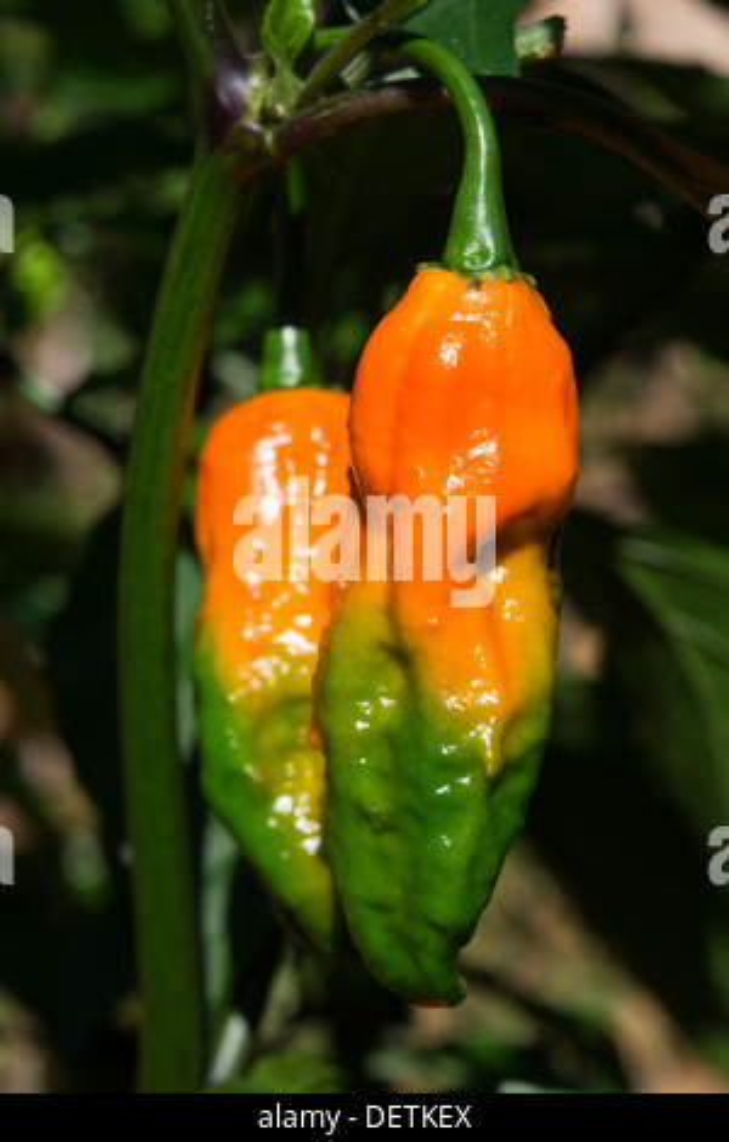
> Please estimate the real-world length of the chili pepper at 419,649, taking its longest visible dimension. Answer in m. Number only.
0.080
> Would you mind estimating how wide the green stem at 156,635 is in m? Number only.
0.005
> What's the range from the camera to the green stem at 156,635 in m? Number only.
0.214
> How much is the distance from the green stem at 156,635 to the pepper stem at 479,168 in m? Number only.
0.054
